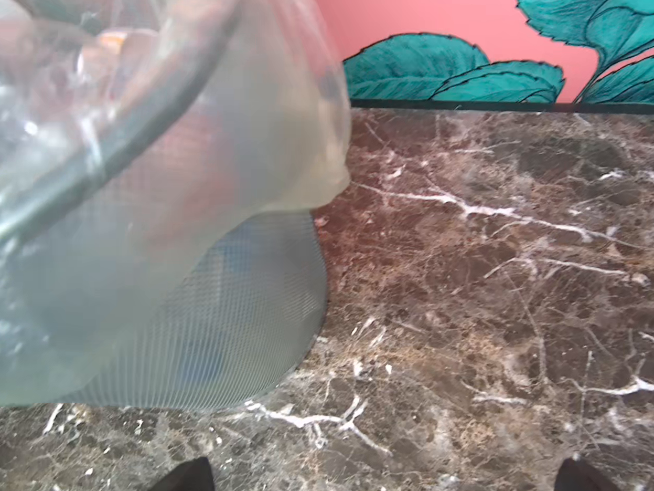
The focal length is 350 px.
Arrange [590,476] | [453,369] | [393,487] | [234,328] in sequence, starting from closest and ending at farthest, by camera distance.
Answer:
[590,476] < [234,328] < [393,487] < [453,369]

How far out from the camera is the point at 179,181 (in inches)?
4.48

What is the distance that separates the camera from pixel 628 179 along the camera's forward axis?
0.370 meters

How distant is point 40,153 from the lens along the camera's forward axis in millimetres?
95

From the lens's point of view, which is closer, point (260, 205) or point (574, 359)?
point (260, 205)

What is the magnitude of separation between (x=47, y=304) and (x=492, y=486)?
322 millimetres

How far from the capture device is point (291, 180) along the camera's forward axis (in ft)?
0.537

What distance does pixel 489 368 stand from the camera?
310mm

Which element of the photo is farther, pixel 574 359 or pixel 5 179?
pixel 574 359

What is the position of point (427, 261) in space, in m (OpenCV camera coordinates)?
(0.111, 0.018, 0.372)

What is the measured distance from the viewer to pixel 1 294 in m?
0.096

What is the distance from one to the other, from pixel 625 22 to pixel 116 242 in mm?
533

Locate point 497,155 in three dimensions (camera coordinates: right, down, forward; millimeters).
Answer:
(212, -103, 417)

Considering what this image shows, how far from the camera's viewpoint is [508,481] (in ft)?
0.874

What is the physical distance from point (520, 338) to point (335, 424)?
19.3cm

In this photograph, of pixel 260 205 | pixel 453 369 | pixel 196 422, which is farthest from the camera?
pixel 196 422

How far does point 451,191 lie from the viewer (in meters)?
0.407

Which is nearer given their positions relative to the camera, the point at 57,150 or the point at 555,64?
the point at 57,150

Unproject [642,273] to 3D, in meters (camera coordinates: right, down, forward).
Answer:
(0.328, 0.026, 0.320)

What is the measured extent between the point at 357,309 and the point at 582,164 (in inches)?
12.39

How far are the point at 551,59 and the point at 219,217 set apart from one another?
483 mm

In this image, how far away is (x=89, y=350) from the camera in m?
0.114

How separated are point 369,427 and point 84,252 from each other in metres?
0.277
